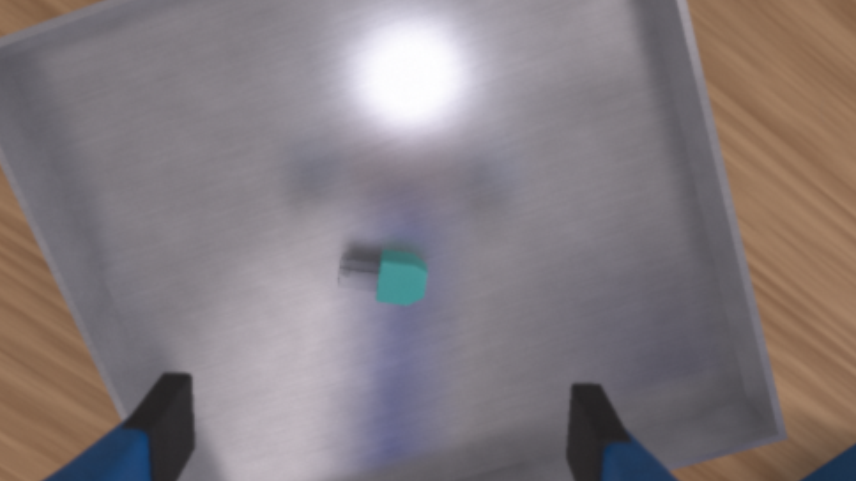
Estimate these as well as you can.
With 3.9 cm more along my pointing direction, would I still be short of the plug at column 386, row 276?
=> Yes
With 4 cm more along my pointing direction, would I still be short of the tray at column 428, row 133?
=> Yes
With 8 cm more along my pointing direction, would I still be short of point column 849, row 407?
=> Yes
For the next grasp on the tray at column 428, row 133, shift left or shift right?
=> Right
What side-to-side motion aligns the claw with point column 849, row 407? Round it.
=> Right by 0.19 m
